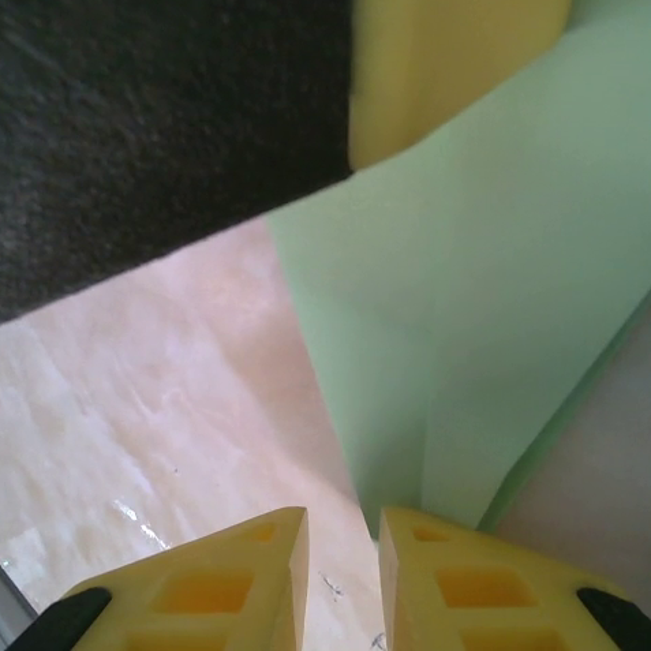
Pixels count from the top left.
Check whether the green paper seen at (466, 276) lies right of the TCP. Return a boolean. true
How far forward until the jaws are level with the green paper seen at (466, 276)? That'd be 6 millimetres.
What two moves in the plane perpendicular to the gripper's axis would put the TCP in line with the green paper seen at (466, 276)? Go 18 millimetres right and 45 millimetres up.
